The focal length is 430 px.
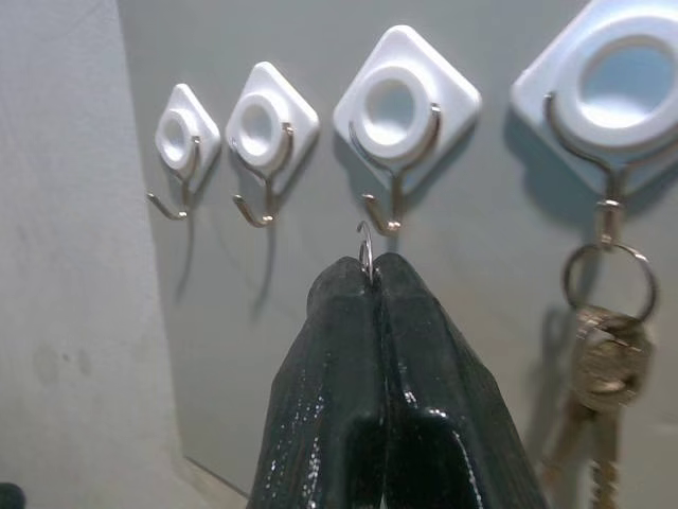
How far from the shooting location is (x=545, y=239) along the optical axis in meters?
0.122

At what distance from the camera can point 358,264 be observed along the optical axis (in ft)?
0.306

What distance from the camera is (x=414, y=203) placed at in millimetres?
146

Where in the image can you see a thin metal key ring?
[364, 249]

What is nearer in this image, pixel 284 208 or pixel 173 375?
pixel 284 208

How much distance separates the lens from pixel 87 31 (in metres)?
0.237

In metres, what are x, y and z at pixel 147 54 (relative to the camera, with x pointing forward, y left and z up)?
(0.228, 0.102, 0.103)

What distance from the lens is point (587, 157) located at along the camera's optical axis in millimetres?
108

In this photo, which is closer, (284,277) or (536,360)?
(536,360)

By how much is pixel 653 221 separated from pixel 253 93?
0.466 ft

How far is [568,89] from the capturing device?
4.19 inches

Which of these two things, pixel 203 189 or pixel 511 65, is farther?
pixel 203 189

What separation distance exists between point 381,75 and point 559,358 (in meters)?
0.100

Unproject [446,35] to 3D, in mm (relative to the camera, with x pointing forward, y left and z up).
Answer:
(131, -32, 65)

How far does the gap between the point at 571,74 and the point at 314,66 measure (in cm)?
9.1

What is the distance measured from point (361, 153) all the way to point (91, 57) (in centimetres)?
18.4

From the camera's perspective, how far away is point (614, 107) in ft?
0.334

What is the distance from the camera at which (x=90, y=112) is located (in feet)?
0.820
